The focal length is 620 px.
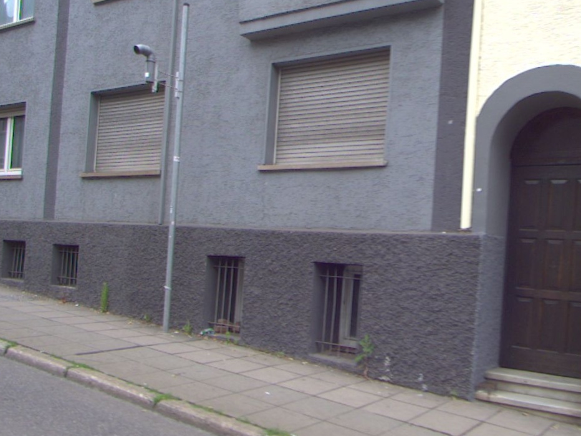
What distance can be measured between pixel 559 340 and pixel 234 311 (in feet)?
14.8

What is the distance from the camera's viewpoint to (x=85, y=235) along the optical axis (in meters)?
10.2

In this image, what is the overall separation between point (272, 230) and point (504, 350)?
3.17 m

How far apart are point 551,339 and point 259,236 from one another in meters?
3.67

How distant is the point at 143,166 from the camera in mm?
9760

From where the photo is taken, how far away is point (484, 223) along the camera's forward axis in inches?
236

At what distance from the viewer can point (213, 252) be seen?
8.30 meters

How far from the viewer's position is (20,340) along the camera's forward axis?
743 centimetres

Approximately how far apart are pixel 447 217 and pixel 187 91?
443cm

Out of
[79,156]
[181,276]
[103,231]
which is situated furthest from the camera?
[79,156]

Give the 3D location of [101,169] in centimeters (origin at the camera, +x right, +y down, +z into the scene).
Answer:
(-293, -72, 1040)

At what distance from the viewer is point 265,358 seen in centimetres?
735

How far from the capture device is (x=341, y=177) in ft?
23.6

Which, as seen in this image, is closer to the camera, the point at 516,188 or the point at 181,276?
the point at 516,188

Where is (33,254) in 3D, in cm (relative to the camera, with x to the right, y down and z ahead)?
(-421, 61, 1100)

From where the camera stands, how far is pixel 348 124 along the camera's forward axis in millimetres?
7384

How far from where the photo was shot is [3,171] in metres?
12.4

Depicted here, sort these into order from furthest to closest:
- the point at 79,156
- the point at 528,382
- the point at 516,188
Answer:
the point at 79,156, the point at 516,188, the point at 528,382

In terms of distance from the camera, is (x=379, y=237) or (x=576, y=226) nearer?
(x=576, y=226)

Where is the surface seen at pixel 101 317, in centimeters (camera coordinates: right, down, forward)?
(-268, 140, 933)

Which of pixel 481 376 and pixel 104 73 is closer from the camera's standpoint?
pixel 481 376

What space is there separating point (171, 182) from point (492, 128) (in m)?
4.78

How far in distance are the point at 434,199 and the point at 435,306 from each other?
1086 mm
